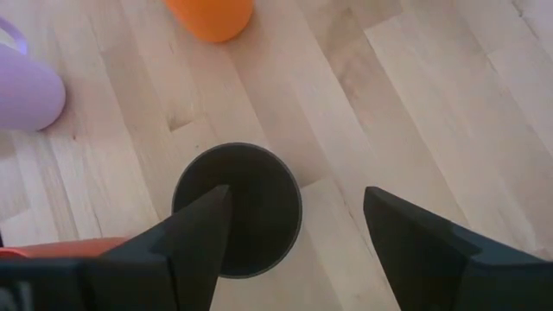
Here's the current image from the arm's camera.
(1) Which sits nearest the claw tips: the lilac mug or the handle?
Solution: lilac mug
